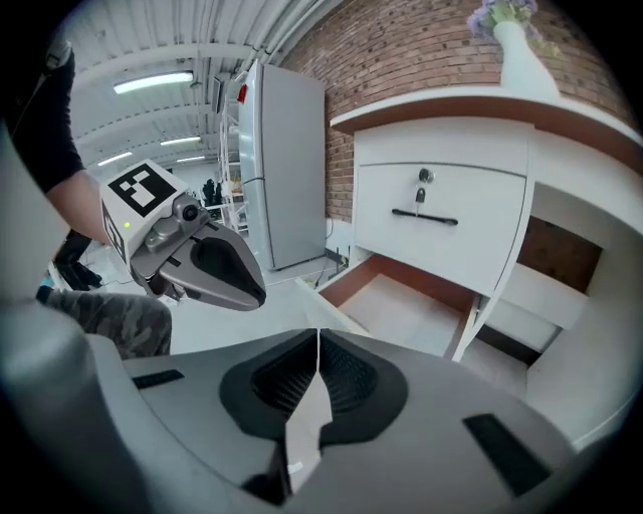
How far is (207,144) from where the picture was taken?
4271mm

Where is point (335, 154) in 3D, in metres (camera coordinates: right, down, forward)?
(0.118, -0.811, 1.070)

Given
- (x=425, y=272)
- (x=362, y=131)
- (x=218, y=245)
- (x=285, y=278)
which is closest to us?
(x=218, y=245)

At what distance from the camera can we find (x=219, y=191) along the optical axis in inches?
153.53

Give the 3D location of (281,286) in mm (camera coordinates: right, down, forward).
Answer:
(-262, 207, 1012)

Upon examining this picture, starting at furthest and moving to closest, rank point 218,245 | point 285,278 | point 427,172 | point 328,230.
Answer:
point 328,230 → point 285,278 → point 427,172 → point 218,245

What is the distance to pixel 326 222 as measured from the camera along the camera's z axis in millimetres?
1330

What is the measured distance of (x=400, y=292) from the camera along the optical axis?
1.363ft

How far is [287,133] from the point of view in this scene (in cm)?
84.7

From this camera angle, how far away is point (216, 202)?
12.709 feet

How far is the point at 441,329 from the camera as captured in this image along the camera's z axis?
0.934 feet

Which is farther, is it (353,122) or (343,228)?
(343,228)

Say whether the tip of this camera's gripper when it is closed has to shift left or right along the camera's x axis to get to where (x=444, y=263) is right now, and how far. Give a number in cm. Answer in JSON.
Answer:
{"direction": "right", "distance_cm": 21.7}

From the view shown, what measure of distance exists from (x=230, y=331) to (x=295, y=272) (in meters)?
0.645

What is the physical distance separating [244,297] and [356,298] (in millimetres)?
360

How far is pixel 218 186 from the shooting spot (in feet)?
12.613

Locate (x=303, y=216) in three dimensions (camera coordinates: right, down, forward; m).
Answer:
(-0.128, -0.315, 1.167)

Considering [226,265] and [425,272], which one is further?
[425,272]

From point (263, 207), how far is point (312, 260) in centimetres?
63.7

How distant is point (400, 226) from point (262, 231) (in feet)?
3.100

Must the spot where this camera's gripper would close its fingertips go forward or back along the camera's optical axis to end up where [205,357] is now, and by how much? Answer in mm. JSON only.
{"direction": "back", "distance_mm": 55}

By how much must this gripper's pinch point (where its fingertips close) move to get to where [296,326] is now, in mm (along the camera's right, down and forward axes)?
(-108, 296, 603)

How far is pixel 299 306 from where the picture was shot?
0.840m

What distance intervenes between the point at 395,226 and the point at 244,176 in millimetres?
1221

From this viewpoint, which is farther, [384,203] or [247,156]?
[247,156]

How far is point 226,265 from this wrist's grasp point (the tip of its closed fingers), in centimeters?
12.6

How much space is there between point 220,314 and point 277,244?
0.613 meters
